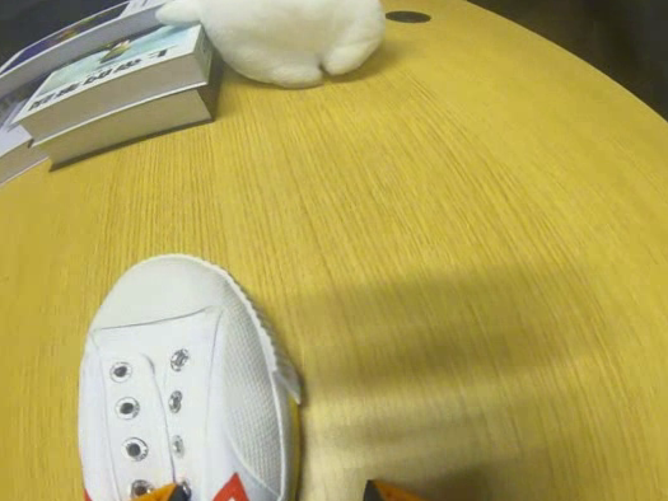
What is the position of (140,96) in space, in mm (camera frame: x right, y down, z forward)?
(-142, -148, 284)

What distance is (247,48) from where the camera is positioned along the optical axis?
12.02 inches

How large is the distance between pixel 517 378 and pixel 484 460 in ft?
0.143

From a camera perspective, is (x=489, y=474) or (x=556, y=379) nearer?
(x=489, y=474)

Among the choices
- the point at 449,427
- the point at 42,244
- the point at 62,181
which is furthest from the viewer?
the point at 62,181

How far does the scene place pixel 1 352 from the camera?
0.669 ft

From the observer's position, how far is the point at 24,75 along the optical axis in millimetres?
319

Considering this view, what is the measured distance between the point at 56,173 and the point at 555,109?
0.429 metres

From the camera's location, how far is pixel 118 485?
11.7cm

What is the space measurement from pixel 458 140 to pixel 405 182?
6.2 cm

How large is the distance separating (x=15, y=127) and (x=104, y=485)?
1.490 feet

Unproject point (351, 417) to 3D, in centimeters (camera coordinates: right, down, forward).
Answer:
(0.9, 7.9, 16.2)

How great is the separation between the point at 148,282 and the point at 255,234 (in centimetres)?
7.5

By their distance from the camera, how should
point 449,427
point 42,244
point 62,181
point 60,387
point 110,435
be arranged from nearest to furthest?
point 110,435
point 449,427
point 60,387
point 42,244
point 62,181

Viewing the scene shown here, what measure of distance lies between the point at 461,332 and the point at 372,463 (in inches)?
3.04

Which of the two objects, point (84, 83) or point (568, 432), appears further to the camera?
point (84, 83)

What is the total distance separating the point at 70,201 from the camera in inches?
11.24

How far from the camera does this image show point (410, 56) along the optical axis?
35.0 centimetres

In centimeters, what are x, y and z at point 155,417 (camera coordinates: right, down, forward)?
(-6.7, 7.1, 13.5)

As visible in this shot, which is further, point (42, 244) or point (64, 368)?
point (42, 244)

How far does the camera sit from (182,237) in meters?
0.240

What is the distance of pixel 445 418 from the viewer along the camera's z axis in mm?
157

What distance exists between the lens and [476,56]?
347mm
